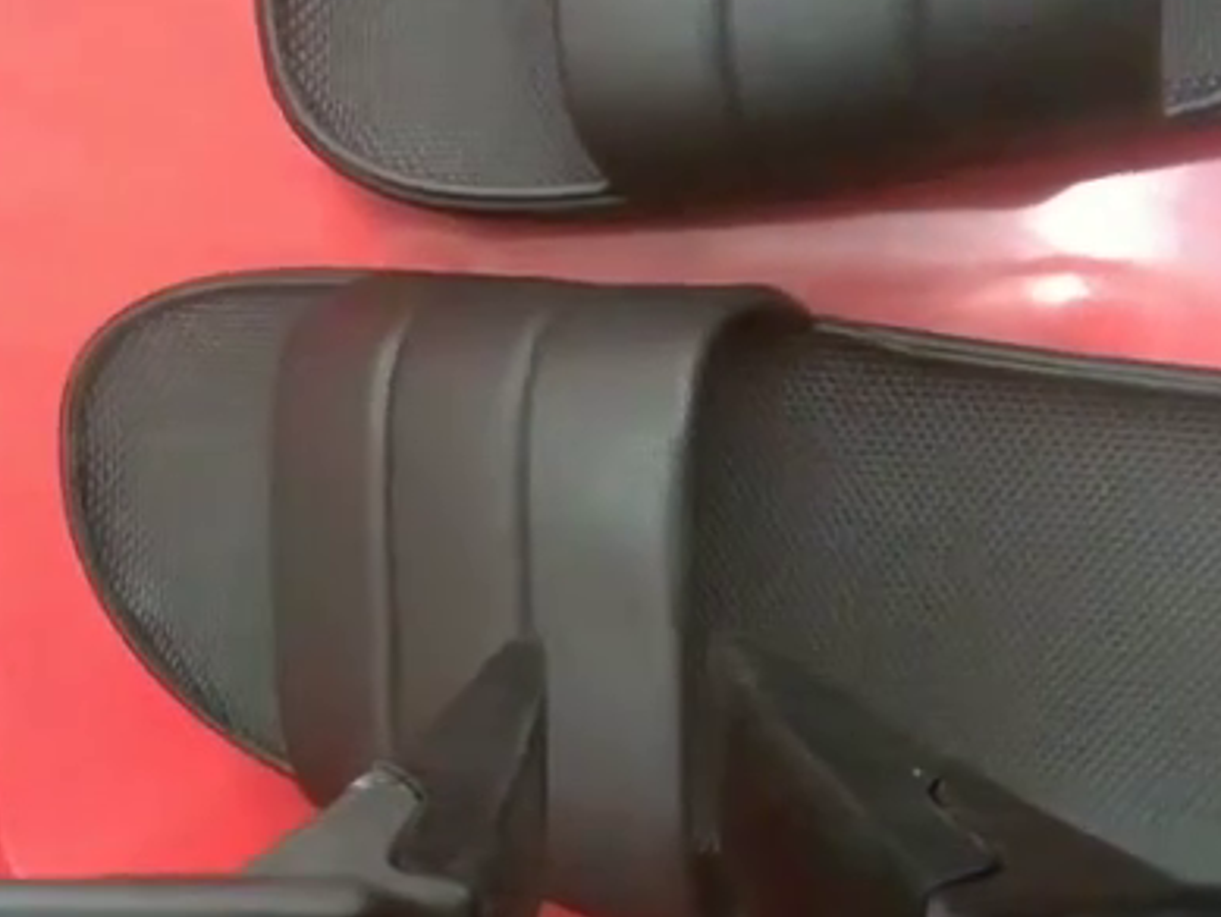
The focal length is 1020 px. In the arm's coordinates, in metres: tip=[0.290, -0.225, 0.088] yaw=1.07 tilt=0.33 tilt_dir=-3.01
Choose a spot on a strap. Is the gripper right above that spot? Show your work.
Strap: at (626, 777)
Where the gripper would land: (655, 610)
Error right in the image ≈ -0.004 m
Error up in the image ≈ -0.024 m
Image right, in the arm's axes = (cos(yaw), sin(yaw)) = (cos(1.07), sin(1.07)) = (0.480, 0.877)
Image up, in the arm's axes = (-sin(yaw), cos(yaw)) = (-0.877, 0.480)
Move = error right · image right + error up · image up = -0.004 · (0.480, 0.877) + (-0.024) · (-0.877, 0.480) = (0.019, -0.015) m
Goal = tip + move = (0.290, -0.225) + (0.019, -0.015) = (0.309, -0.240) m
Distance to move = √(0.019² + (-0.015)²) = 0.024 m
Lined up (within 0.02 m)? 0.024 ≥ 0.02, so no
